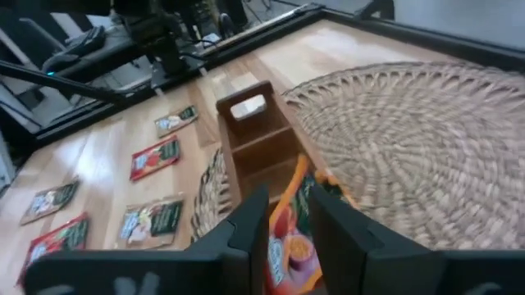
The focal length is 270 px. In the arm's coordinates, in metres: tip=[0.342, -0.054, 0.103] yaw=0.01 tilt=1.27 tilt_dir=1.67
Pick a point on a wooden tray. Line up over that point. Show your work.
Wooden tray: at (265, 139)
Spot straight below the gripper: (310, 259)
Gap right in the image ≈ -0.029 m
Gap up in the image ≈ 0.132 m
Image right, in the arm's axes = (cos(yaw), sin(yaw)) = (cos(0.01), sin(0.01)) = (1.000, 0.010)
Image up, in the arm's axes = (-sin(yaw), cos(yaw)) = (-0.010, 1.000)
Move = gap right × image right + gap up × image up = -0.029 × (1.000, 0.010) + 0.132 × (-0.010, 1.000) = (-0.030, 0.132) m
Target = tip + move = (0.342, -0.054) + (-0.030, 0.132) = (0.312, 0.078) m
Distance to move = √((-0.030)² + 0.132²) = 0.135 m
Already lined up (within 0.02 m)? 0.135 ≥ 0.02, so no
